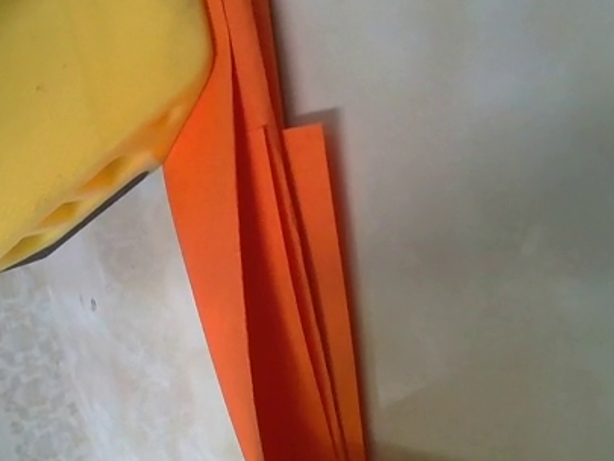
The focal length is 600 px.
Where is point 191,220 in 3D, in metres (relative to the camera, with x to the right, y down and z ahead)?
(-0.018, -0.001, 0.092)

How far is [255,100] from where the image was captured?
2.96 inches

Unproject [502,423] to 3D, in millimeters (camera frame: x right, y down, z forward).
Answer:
(20, 20, 61)

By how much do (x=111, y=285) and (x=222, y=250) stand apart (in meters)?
0.07

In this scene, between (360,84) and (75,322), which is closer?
(360,84)

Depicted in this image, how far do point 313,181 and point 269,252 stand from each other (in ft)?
0.04

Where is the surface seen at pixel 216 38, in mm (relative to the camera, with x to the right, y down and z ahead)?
(-12, -24, 77)

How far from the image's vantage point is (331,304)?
0.07 metres

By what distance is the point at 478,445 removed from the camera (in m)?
0.06

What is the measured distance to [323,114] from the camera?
74 millimetres

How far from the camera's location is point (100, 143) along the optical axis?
8.0cm

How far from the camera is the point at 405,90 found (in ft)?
0.21

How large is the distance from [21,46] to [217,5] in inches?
1.07

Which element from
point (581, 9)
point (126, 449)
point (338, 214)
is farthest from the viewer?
point (126, 449)

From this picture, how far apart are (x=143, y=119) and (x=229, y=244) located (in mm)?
21

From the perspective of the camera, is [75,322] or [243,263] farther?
[75,322]

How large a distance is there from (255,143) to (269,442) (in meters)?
0.04

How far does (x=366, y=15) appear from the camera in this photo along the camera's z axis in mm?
66

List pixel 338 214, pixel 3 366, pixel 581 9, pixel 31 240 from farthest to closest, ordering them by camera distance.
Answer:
pixel 3 366 > pixel 31 240 > pixel 338 214 > pixel 581 9

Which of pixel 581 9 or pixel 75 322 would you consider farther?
pixel 75 322

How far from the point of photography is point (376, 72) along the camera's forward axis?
0.07 m

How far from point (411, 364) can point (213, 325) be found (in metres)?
0.04

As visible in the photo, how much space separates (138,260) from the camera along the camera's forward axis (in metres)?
0.13
